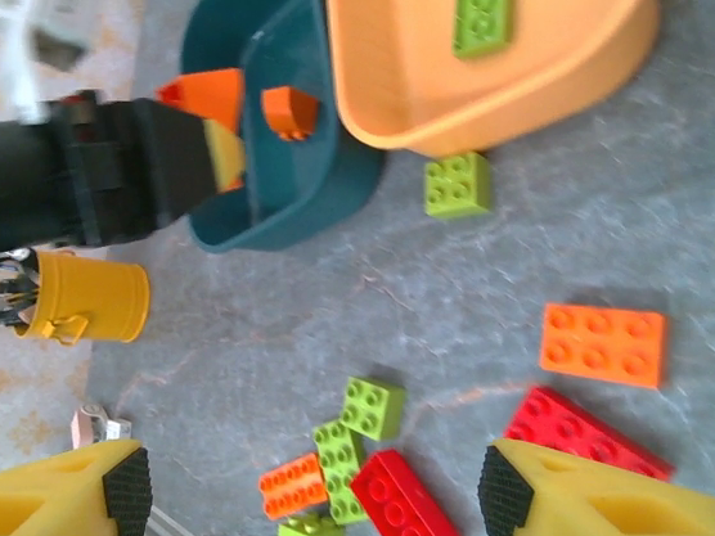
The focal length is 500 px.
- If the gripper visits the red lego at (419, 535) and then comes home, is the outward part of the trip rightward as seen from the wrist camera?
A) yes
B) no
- A) yes
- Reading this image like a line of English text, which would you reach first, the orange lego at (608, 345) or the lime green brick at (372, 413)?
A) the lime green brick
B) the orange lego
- A) the lime green brick
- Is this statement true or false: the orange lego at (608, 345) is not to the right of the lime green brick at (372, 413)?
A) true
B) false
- B) false
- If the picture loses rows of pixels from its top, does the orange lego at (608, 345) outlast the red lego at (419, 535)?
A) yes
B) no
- B) no
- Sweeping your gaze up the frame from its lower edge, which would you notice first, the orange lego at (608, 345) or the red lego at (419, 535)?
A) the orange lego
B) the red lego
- B) the red lego
